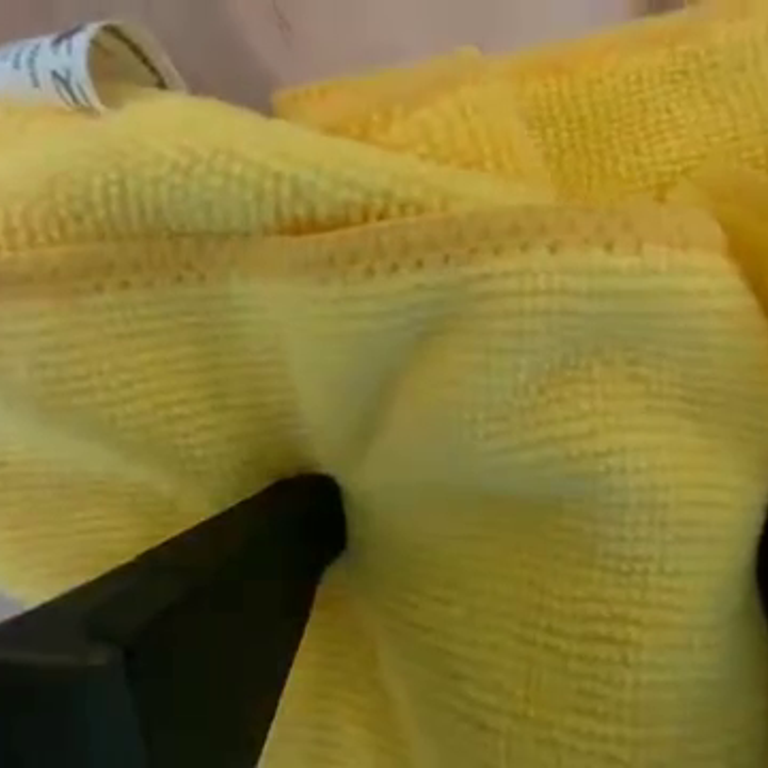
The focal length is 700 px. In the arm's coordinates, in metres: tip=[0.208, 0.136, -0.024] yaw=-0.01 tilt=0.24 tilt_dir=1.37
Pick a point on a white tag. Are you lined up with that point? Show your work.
White tag: at (73, 60)
Going straight down, the gripper lands at: (550, 503)
Error right in the picture: about -0.064 m
Error up in the picture: about 0.061 m
Picture right, in the arm's axes = (cos(yaw), sin(yaw)) = (cos(-0.01), sin(-0.01)) = (1.000, -0.010)
Picture up, in the arm's axes = (-sin(yaw), cos(yaw)) = (0.010, 1.000)
Move = error right * picture right + error up * picture up = -0.064 * (1.000, -0.010) + 0.061 * (0.010, 1.000) = (-0.063, 0.062) m
Target = tip + move = (0.208, 0.136) + (-0.063, 0.062) = (0.145, 0.198) m
Distance to move = sqrt((-0.063)^2 + 0.062^2) = 0.088 m
Lined up (within 0.02 m)? 0.088 >= 0.02, so no
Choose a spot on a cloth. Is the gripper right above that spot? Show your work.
Cloth: at (547, 491)
Going straight down, the gripper lands at: (550, 503)
Error right in the picture: about -0.004 m
Error up in the picture: about 0.009 m
Picture right, in the arm's axes = (cos(yaw), sin(yaw)) = (cos(-0.01), sin(-0.01)) = (1.000, -0.010)
Picture up, in the arm's axes = (-sin(yaw), cos(yaw)) = (0.010, 1.000)
Move = error right * picture right + error up * picture up = -0.004 * (1.000, -0.010) + 0.009 * (0.010, 1.000) = (-0.004, 0.009) m
Target = tip + move = (0.208, 0.136) + (-0.004, 0.009) = (0.204, 0.145) m
Distance to move = sqrt((-0.004)^2 + 0.009^2) = 0.010 m
Lined up (within 0.02 m)? 0.010 < 0.02, so yes
